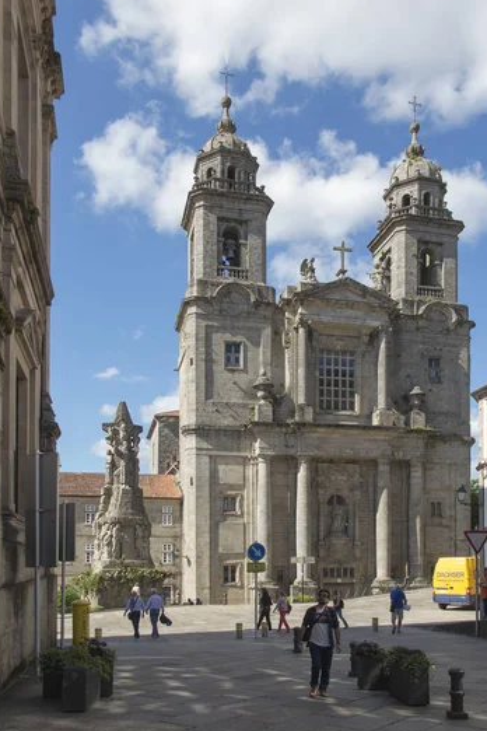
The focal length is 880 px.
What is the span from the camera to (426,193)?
166 ft

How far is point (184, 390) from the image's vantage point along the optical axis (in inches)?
1826

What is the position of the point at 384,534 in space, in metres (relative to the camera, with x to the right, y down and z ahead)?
(7.10, 8.51, 44.59)

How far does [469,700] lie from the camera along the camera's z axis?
12202 millimetres

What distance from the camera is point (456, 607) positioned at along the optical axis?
36.1 meters

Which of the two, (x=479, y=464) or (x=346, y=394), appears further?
(x=346, y=394)

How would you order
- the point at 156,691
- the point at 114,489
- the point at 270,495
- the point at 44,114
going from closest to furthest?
1. the point at 156,691
2. the point at 44,114
3. the point at 114,489
4. the point at 270,495

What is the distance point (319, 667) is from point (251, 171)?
38634mm

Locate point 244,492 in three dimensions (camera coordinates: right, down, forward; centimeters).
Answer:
(4, 633, 4413)

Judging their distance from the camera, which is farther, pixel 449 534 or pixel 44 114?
pixel 449 534

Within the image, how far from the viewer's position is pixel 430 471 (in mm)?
47493

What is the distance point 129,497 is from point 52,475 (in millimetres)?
22150

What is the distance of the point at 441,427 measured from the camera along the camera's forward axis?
4781cm

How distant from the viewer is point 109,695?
454 inches

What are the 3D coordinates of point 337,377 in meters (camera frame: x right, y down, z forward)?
(4.99, 0.63, 46.47)

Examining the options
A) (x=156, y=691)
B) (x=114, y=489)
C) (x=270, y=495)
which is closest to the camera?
(x=156, y=691)

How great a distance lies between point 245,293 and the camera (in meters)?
45.3

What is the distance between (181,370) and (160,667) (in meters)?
32.8

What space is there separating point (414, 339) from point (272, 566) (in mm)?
14707

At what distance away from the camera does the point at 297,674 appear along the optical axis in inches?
594

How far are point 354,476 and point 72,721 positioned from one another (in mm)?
36795

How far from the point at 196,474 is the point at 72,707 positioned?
109ft

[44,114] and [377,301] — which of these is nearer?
[44,114]
